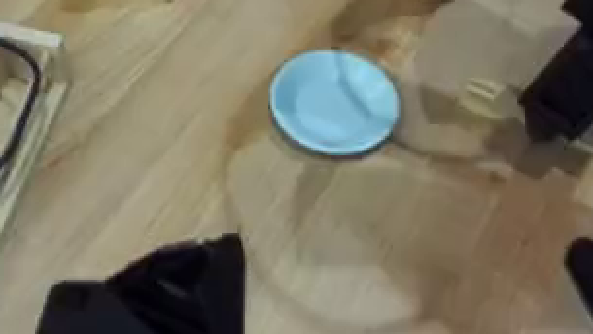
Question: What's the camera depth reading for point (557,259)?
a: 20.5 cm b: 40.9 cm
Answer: b

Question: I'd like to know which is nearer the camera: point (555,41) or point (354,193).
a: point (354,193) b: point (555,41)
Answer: a

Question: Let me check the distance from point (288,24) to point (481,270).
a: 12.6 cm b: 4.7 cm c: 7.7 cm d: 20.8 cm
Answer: d

